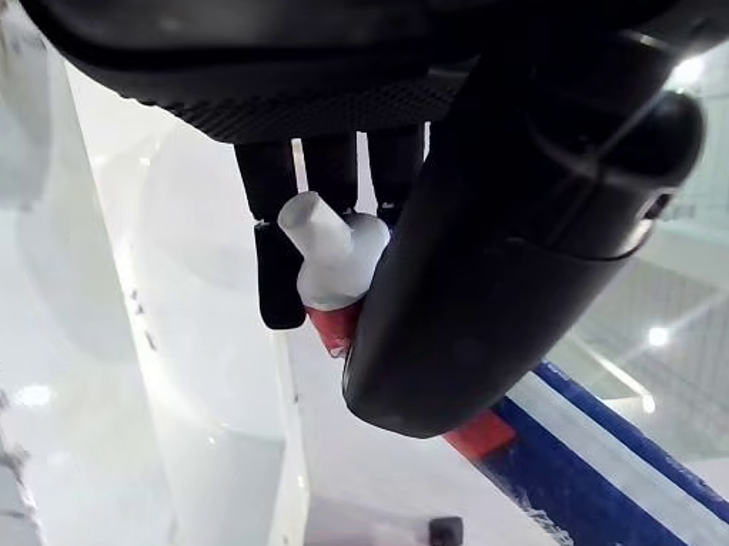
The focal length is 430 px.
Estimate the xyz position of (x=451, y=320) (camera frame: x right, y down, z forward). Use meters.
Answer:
(0.012, 0.007, 0.059)

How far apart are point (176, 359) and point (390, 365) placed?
470 mm

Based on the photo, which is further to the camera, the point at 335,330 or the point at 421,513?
the point at 421,513

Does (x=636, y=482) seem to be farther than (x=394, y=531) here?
No

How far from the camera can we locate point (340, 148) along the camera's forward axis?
0.120 meters

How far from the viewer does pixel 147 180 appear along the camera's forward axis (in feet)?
1.429

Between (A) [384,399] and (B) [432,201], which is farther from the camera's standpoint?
(A) [384,399]

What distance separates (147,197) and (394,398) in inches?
17.23

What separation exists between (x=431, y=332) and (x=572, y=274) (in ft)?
0.067

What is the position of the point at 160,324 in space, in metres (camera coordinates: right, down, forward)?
(-0.222, 0.056, 0.467)

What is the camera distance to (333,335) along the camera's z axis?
10.9cm

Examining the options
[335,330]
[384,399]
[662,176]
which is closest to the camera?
[662,176]

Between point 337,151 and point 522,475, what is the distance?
91mm

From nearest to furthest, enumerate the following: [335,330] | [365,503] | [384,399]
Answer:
1. [384,399]
2. [335,330]
3. [365,503]

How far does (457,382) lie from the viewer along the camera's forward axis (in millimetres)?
67

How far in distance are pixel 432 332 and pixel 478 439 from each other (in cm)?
4.5

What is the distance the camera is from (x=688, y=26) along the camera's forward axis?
0.045 meters

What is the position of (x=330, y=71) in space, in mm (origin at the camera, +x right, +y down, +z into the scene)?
(-4, -25, 54)

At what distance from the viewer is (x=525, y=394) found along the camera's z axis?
0.091 m

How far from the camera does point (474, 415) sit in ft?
0.242

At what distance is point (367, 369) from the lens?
0.076m

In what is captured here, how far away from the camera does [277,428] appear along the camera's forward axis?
0.530 m
